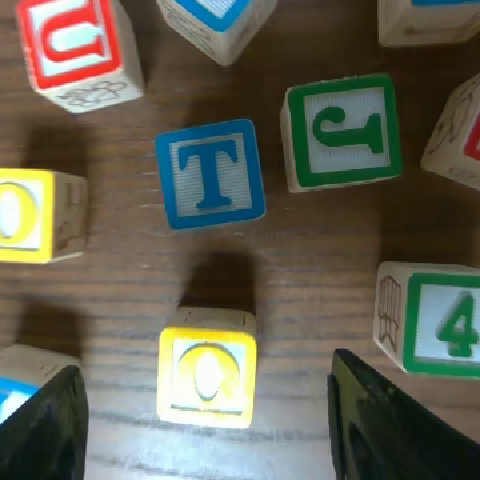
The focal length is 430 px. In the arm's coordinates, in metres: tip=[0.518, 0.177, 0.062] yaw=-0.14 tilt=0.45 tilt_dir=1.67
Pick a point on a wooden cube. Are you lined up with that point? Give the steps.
Wooden cube: pixel (207, 340)
Going straight down, the gripper lands at: (210, 353)
Offset right in the picture: about -0.002 m
Offset up in the picture: about 0.004 m
Picture right, in the arm's axes = (cos(yaw), sin(yaw)) = (cos(-0.14), sin(-0.14)) = (0.990, -0.140)
Picture up, in the arm's axes = (-sin(yaw), cos(yaw)) = (0.140, 0.990)
Move = offset right * picture right + offset up * picture up = -0.002 * (0.990, -0.140) + 0.004 * (0.140, 0.990) = (-0.001, 0.004) m
Target = tip + move = (0.518, 0.177) + (-0.001, 0.004) = (0.517, 0.181) m
Distance to move = sqrt((-0.001)^2 + 0.004^2) = 0.004 m
Lined up (within 0.02 m)? 0.004 < 0.02, so yes
